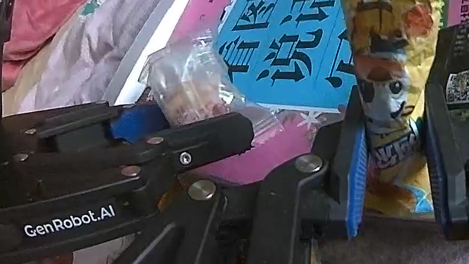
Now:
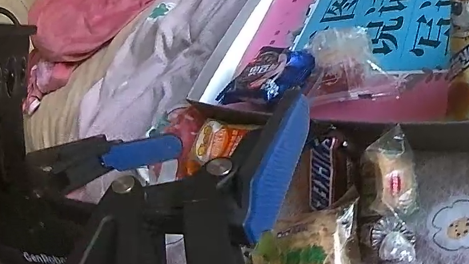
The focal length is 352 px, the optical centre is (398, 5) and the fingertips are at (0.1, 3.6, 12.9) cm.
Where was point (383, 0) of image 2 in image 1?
[303, 5]
